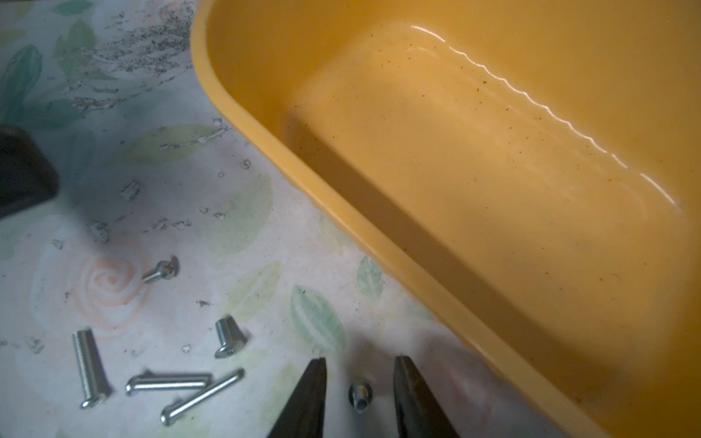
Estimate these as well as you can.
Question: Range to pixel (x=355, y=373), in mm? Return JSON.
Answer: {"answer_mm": 116}

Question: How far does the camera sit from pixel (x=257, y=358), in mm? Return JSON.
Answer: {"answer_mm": 117}

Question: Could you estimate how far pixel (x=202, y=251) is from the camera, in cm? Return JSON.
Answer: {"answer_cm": 13.0}

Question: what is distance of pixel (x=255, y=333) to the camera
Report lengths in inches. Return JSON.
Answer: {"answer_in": 4.7}

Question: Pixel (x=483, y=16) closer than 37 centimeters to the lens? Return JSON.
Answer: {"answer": true}

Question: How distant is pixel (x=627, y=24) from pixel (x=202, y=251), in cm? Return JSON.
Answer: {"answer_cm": 23.6}

